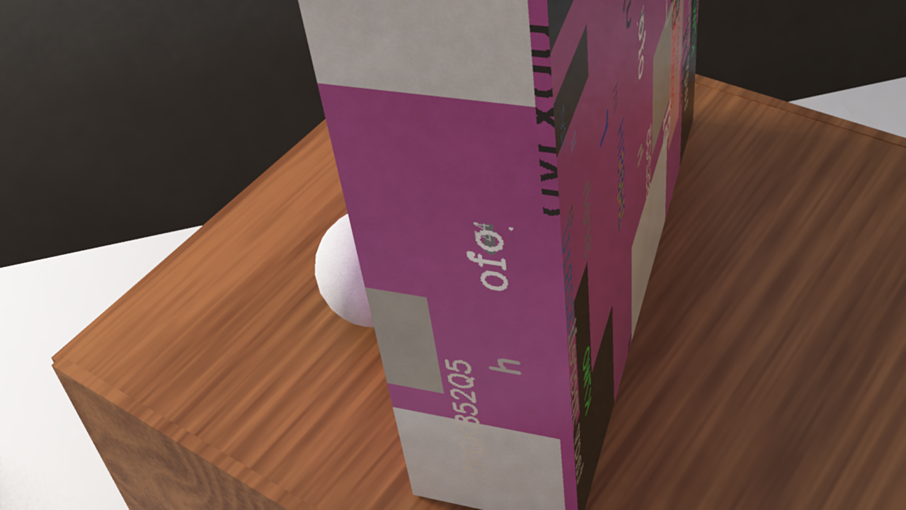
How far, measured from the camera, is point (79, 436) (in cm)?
79.3

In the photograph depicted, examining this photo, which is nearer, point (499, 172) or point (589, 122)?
point (499, 172)

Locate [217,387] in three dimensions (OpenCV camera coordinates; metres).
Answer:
(-0.083, 0.047, 0.417)

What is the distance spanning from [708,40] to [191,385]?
85.7 cm

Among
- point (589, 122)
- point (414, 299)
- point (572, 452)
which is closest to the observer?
point (589, 122)

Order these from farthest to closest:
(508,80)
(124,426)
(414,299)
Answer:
1. (124,426)
2. (414,299)
3. (508,80)

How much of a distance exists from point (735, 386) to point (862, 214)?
9.8cm

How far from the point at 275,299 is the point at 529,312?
0.173 metres

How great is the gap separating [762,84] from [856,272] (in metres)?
0.828

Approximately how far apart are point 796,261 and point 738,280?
2.3 cm

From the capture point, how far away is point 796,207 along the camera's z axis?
450 millimetres

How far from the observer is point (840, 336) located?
15.86 inches

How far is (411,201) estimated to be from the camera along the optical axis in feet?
0.916

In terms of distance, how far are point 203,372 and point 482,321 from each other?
0.156m

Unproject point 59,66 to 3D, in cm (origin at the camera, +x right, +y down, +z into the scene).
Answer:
(-34.8, -16.7, 104.1)

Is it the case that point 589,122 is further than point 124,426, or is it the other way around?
point 124,426

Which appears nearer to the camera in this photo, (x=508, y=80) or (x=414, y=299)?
(x=508, y=80)

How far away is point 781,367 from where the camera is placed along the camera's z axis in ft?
1.299

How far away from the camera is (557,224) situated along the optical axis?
0.885 feet

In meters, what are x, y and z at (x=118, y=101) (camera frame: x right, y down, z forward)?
(-0.306, -0.140, 1.078)

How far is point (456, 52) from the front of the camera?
0.243 meters

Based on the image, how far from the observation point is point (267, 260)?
0.460m

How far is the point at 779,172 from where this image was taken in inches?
18.28
